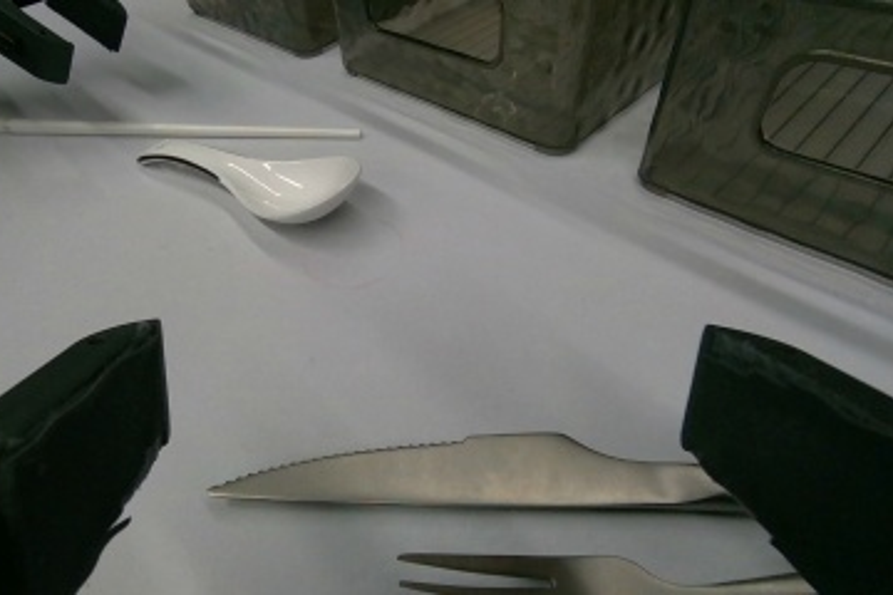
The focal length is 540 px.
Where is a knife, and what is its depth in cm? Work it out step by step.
Pixel: (502, 469)
Endpoints: (477, 507), (478, 437)
Size in pixels = sqrt((478 - 477)^2 + (507 - 437)^2) = 70 px
True size: about 1.9 cm
Distance from the camera = focal length * true size / size in pixels = 540 * 1.9 / 70 = 14.7 cm
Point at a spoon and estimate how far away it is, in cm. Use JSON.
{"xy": [291, 192], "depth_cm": 21.8}
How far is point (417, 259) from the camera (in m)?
0.202
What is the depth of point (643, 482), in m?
0.135
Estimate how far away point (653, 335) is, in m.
0.165
